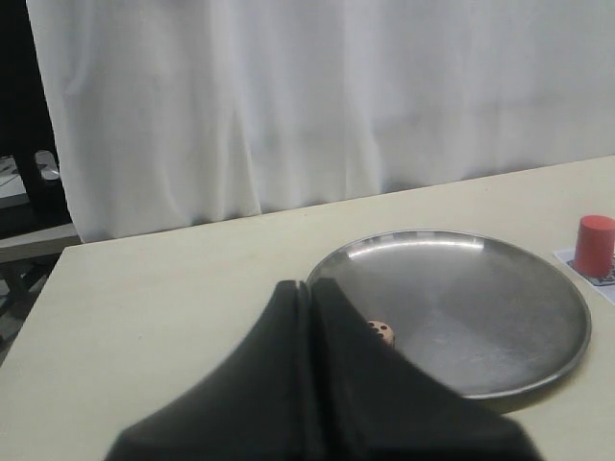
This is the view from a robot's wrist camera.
The distance between the lens and point column 26, row 376 is 16.8 in.
In the real scene, point column 60, row 340 and point column 122, row 167 are separated by 9.7 in, point to point.
Ranking point column 371, row 340 and point column 122, row 167 by depth, the farther comes out as point column 122, row 167.
The Euclidean distance from point column 574, row 192 to point column 322, row 114 measures 14.7 in.
In camera coordinates, point column 275, row 312 has a depth of 3.8 in.
